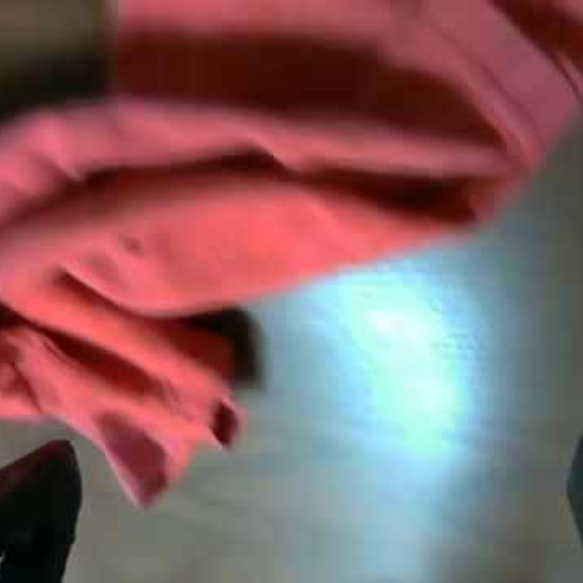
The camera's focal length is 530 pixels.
[request] In 3D, how far are the fingertips from the red garment @ (316, 130)? Use cm.
[reply] Right now, the red garment @ (316, 130) is 11.3 cm from the gripper tips.
